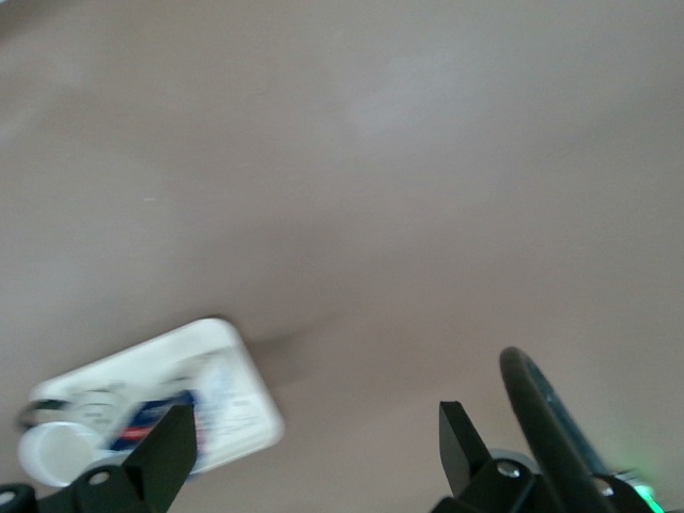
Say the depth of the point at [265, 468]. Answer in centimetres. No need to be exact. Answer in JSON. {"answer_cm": 65}
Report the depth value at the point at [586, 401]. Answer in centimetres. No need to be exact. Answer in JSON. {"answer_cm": 64}
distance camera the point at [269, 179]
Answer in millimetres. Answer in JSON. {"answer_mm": 550}
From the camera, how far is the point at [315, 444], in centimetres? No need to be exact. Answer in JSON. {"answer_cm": 64}
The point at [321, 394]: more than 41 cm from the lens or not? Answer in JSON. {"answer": true}
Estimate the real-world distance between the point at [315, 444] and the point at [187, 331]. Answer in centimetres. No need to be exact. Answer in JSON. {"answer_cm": 26}
